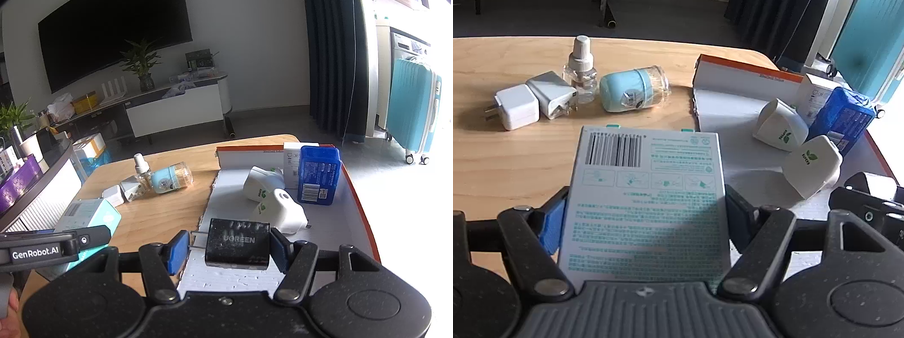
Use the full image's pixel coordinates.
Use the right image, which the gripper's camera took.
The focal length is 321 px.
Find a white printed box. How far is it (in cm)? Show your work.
Pixel: (648, 196)
Endpoints: (565, 209), (724, 198)
Size in pixels = sqrt((724 - 565)^2 + (209 - 198)^2) = 159 px
Physical size: about 6.6 cm
Depth = focal length * physical size / size in pixels = 321 * 6.6 / 159 = 13.3 cm
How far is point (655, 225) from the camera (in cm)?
12.1
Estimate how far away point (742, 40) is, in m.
1.501
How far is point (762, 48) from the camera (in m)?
1.434
